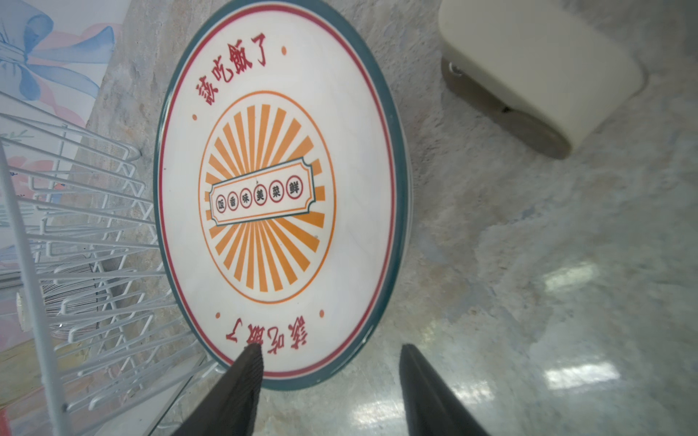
The 3D distance between pixel (466, 156) and pixel (508, 255) comes to 4.7 cm.
Of pixel (192, 309) and pixel (95, 117), the one sitting further away is pixel (95, 117).
The range from the camera to pixel (466, 156) is 11.7 cm.
The z-distance from the camera to pixel (133, 229) is 31.2 cm.
The z-distance from the camera to pixel (160, 149) is 18.8 cm.
